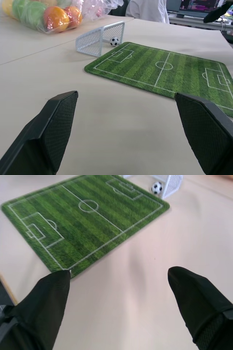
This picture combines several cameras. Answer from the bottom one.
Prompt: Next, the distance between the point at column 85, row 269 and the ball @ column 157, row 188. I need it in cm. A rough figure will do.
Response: 23 cm.

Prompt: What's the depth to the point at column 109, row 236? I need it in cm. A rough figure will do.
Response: 22 cm.

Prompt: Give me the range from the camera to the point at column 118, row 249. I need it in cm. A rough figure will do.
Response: 21 cm.

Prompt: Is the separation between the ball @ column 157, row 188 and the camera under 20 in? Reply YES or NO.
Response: YES.

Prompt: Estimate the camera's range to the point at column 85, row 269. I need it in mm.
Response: 187 mm.

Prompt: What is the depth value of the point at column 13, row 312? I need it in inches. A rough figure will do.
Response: 2 in.

